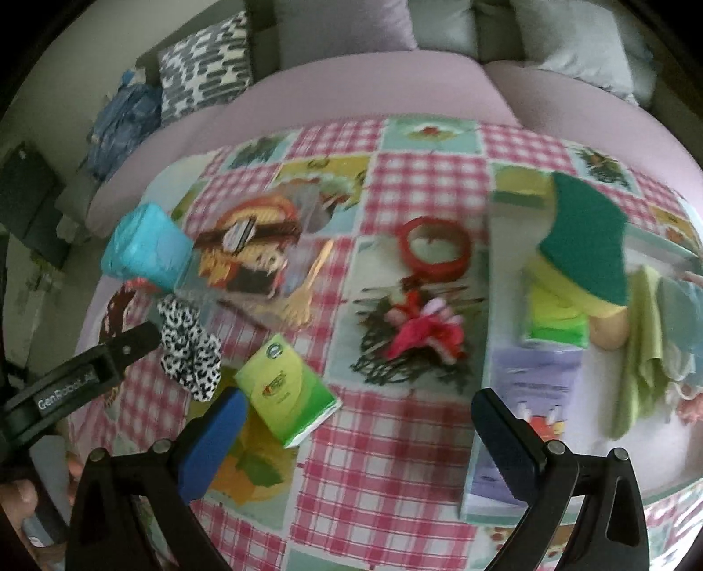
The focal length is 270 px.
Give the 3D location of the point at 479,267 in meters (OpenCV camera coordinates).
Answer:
(0.094, -0.033, 0.190)

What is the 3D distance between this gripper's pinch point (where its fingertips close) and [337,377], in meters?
0.054

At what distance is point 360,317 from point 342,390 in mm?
54

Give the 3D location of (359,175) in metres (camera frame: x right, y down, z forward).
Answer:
(0.003, -0.141, 0.258)

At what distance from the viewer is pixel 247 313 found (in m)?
0.178

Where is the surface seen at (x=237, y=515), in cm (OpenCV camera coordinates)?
(-9.1, 15.7, 14.7)

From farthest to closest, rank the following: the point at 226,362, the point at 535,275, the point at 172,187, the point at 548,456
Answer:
the point at 172,187 > the point at 226,362 > the point at 535,275 > the point at 548,456

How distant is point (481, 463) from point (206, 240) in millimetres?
238

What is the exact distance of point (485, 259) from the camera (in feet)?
0.629

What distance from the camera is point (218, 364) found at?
0.176 metres

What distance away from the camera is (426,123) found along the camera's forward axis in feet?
0.910

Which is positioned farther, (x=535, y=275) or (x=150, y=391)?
(x=150, y=391)

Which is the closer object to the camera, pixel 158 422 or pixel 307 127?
pixel 158 422

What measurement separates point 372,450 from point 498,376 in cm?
9.1

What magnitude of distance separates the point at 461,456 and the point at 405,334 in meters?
0.087

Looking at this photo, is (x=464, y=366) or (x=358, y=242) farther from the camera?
(x=358, y=242)

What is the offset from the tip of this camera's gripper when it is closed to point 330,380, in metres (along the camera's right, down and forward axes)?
(-0.019, 0.012, 0.052)

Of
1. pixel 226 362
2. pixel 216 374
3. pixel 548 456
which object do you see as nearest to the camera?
pixel 548 456

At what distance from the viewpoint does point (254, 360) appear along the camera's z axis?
171 millimetres

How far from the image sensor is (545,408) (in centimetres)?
12.2

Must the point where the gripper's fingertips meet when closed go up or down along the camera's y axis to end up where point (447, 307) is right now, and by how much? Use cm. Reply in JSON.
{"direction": "up", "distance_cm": 3.8}

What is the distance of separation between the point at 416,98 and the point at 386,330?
1.297 feet

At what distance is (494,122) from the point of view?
0.292 meters

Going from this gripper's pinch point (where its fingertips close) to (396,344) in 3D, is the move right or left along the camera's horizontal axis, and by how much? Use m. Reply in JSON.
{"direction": "right", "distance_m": 0.022}

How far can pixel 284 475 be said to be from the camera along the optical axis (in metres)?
0.158

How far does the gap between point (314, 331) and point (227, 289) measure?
0.233ft

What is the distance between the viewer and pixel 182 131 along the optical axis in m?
0.573
